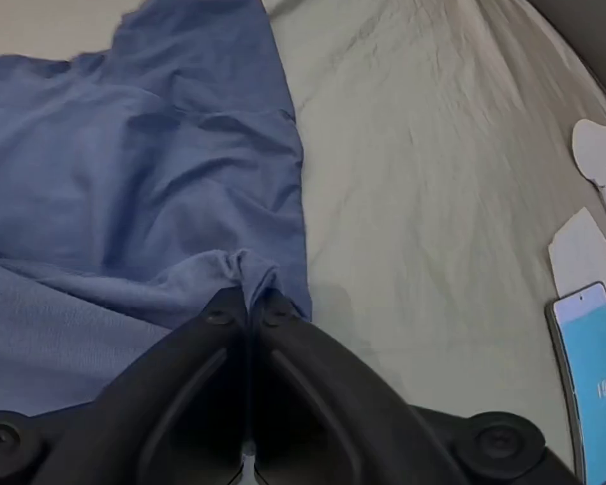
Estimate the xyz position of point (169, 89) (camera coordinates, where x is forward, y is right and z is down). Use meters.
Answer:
(0.253, -0.105, -0.117)

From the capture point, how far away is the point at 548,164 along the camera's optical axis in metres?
0.30

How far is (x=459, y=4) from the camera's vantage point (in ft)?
1.40

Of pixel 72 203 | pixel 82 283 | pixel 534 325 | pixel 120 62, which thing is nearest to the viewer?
pixel 82 283

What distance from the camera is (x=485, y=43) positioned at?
0.38 metres

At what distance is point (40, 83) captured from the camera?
0.776 feet

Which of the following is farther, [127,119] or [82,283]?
[127,119]

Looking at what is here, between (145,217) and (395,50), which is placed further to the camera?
(395,50)

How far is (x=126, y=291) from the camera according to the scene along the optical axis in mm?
173

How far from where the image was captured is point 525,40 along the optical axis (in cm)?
40.8

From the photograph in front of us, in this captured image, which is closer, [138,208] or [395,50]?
[138,208]

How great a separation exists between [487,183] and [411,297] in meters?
0.12

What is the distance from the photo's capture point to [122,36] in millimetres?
273

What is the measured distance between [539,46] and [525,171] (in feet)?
0.93

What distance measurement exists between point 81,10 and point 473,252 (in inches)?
18.60

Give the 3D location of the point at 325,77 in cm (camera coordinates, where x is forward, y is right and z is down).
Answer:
(30.0, 2.3, -14.4)

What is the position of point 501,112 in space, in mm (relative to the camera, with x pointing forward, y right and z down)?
(318, 203, -116)

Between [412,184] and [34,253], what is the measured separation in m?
0.26

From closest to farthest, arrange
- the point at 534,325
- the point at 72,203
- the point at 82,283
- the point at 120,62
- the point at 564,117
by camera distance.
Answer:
1. the point at 82,283
2. the point at 72,203
3. the point at 534,325
4. the point at 120,62
5. the point at 564,117

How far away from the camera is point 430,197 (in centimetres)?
25.7

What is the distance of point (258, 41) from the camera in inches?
11.79

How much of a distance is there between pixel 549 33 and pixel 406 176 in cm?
44.8

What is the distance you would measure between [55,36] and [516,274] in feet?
1.59
